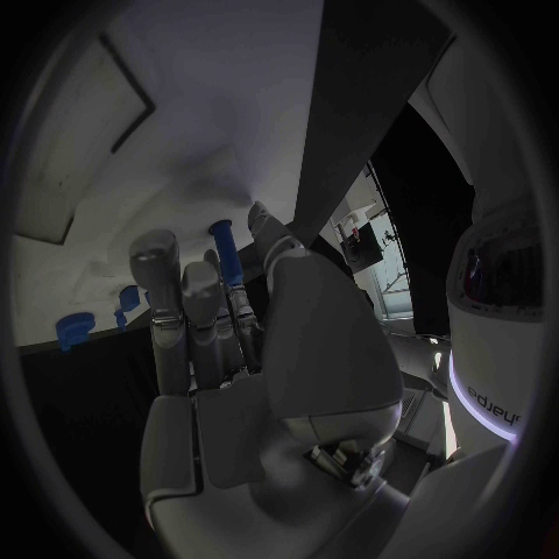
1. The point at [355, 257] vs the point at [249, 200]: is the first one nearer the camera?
no
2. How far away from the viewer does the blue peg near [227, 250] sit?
about 12.1 cm
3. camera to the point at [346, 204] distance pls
about 132.3 cm
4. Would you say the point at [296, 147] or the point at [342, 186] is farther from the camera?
the point at [342, 186]
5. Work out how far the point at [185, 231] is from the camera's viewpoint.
about 11.1 cm
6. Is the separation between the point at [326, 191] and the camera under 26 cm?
yes
